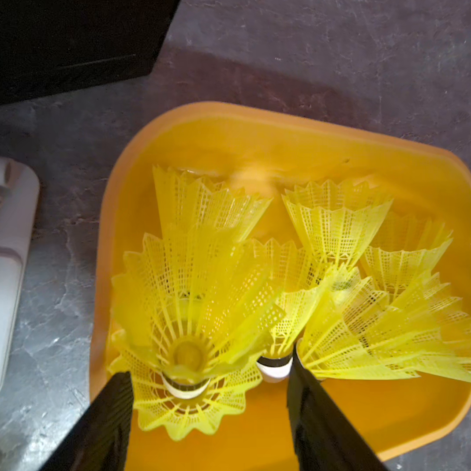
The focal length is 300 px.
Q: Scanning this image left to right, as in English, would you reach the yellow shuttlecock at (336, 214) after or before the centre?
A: after
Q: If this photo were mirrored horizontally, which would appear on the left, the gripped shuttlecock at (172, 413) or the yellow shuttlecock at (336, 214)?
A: the yellow shuttlecock
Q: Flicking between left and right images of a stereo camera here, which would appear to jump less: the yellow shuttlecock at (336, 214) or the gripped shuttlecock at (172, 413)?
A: the yellow shuttlecock
